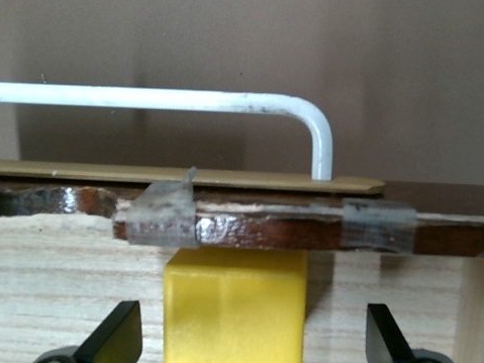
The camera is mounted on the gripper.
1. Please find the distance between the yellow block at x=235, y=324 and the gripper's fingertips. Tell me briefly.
The distance from the fingertips to the yellow block at x=235, y=324 is 0.028 m.
